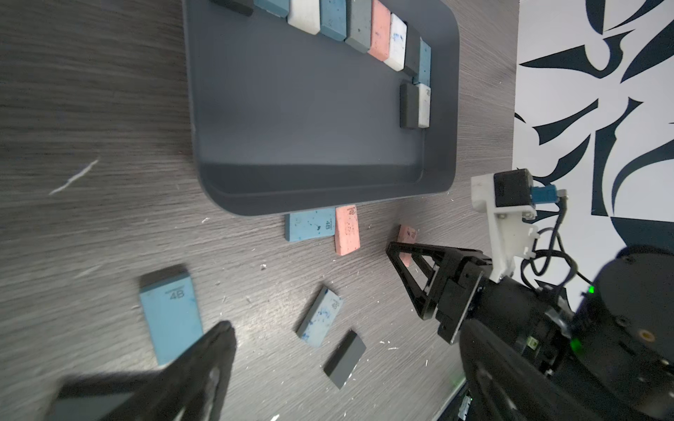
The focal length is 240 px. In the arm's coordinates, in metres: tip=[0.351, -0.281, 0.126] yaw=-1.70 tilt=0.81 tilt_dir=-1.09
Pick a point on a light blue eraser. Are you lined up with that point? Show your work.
Light blue eraser: pixel (171, 313)
Where the gripper would land if it went straight down: (249, 270)
Error right in the image ≈ -0.049 m
Error up in the image ≈ -0.012 m
Image right, in the arm's axes = (cos(yaw), sin(yaw)) = (cos(-1.70), sin(-1.70)) = (-0.129, -0.992)
Image up, in the arm's axes = (-sin(yaw), cos(yaw)) = (0.992, -0.129)
Move = error right × image right + error up × image up = -0.049 × (-0.129, -0.992) + (-0.012) × (0.992, -0.129) = (-0.006, 0.050) m
New position = tip + move = (0.351, -0.281) + (-0.006, 0.050) = (0.345, -0.231) m
Distance to move = √((-0.006)² + 0.050²) = 0.050 m
Lined up (within 0.02 m)? 0.050 ≥ 0.02, so no
